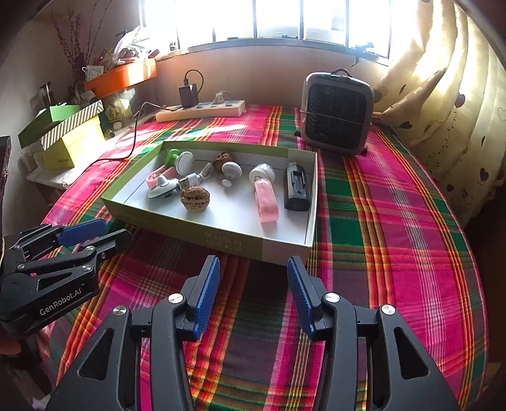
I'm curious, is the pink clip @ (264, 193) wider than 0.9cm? Yes.
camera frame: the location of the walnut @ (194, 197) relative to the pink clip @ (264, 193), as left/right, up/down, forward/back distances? Left: 7.4cm, down: 0.4cm and forward: 0.3cm.
